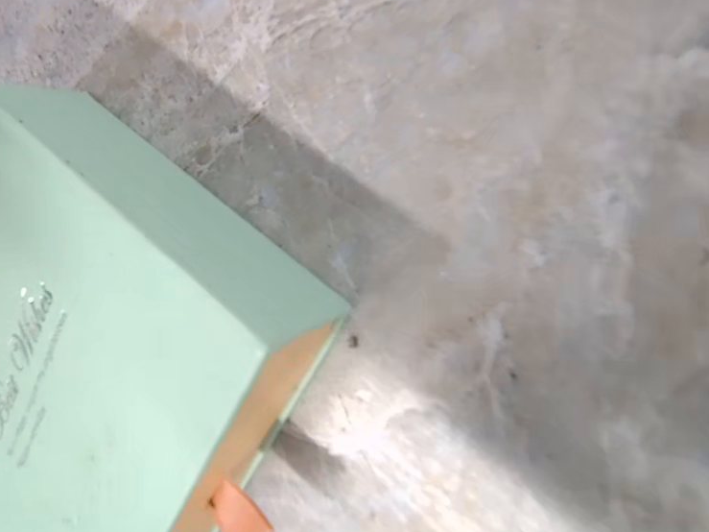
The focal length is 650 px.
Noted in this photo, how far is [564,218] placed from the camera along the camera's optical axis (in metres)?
0.124

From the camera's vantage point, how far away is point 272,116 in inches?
5.63

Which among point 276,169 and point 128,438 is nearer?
point 128,438

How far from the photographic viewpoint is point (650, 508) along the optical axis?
0.124 metres

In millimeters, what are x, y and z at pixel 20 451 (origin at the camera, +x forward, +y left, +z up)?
(136, 76, -40)

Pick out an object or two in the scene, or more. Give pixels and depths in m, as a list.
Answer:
- table [641,184]: 0.119 m
- box [105,362]: 0.122 m

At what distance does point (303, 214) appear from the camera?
5.62 inches

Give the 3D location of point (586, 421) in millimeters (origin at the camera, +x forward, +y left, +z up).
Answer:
(126, -40, -26)

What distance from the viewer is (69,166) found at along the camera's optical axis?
123 millimetres

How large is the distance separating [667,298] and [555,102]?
36mm

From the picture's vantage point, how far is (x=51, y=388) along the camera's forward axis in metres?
0.130

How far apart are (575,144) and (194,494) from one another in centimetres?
9.0

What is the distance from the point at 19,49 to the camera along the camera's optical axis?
0.172m

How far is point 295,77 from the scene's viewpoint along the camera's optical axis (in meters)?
0.140

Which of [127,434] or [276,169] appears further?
[276,169]

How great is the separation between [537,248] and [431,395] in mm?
34

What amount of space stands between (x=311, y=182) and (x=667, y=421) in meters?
0.076
